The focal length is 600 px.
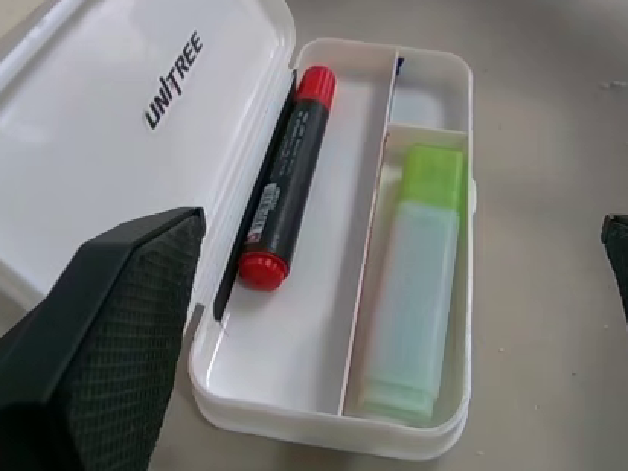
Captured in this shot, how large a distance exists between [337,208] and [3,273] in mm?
129

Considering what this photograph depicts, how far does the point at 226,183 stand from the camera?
22.7 centimetres

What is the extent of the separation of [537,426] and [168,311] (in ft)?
0.462

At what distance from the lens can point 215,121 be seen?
9.07 inches

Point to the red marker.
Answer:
(285,180)

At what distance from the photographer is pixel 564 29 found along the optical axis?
327mm

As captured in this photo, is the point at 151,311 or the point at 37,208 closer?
the point at 151,311

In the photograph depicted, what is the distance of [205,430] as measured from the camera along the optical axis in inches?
7.52

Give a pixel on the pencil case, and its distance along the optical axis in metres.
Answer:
[122,116], 0.185 metres

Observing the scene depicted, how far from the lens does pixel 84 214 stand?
0.548 feet

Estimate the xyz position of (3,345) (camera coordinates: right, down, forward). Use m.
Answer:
(-0.033, 0.012, 0.067)

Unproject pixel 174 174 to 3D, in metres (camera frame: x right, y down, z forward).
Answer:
(-0.046, -0.021, 0.204)

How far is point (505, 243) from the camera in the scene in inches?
9.17

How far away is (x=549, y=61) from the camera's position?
0.308 m

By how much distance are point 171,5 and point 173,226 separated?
144mm

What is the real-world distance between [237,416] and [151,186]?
0.075 metres

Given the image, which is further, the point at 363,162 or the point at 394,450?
the point at 363,162

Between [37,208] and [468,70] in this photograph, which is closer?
[37,208]

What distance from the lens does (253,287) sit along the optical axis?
21.4cm
